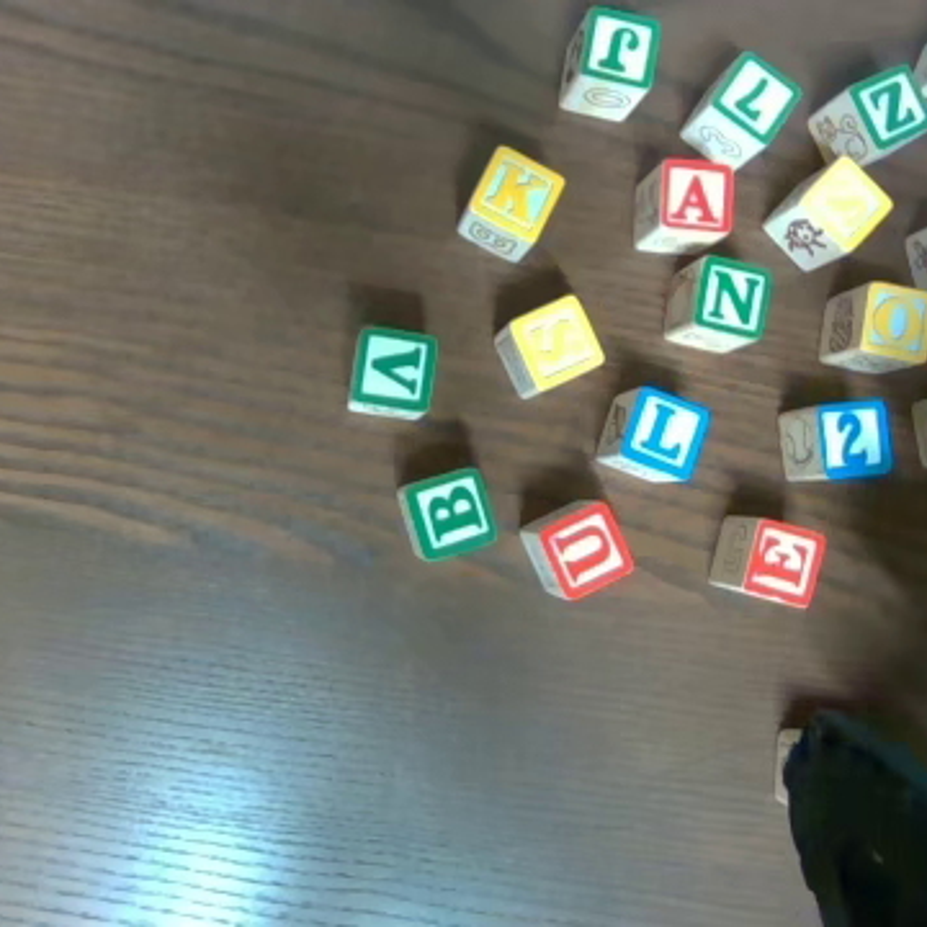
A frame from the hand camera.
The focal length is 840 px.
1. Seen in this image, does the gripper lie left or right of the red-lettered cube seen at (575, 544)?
left
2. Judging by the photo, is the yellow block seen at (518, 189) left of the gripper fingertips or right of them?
right
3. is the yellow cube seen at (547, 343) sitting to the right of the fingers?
yes
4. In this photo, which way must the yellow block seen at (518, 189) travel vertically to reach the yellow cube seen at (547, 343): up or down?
down
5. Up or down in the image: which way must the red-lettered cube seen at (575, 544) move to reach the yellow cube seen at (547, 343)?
up
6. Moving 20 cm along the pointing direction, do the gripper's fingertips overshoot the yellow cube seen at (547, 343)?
no
